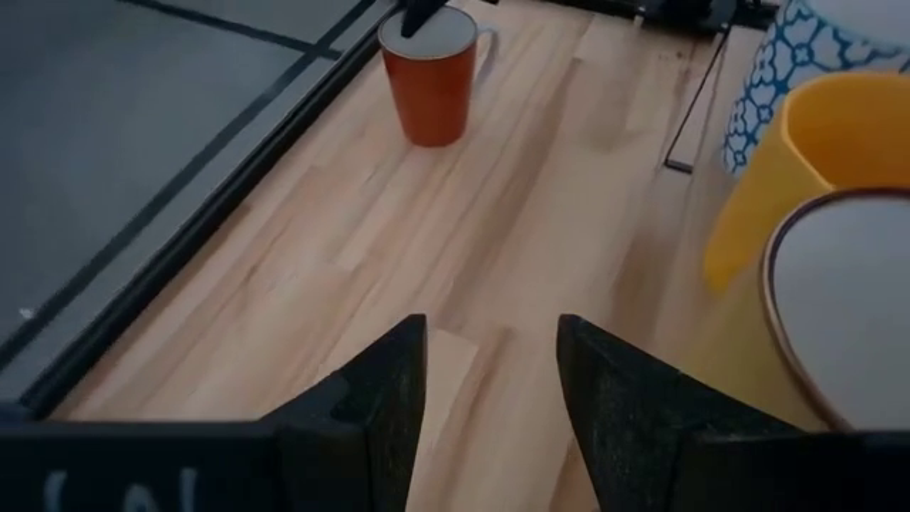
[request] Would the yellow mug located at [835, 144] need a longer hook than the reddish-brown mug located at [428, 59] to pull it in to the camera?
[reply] No.
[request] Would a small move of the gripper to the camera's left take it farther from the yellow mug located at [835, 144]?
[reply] Yes.
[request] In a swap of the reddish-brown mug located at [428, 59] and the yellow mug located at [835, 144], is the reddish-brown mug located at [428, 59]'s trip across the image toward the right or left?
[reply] Right.
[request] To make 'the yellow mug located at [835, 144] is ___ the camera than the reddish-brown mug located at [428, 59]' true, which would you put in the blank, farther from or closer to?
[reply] Closer to.
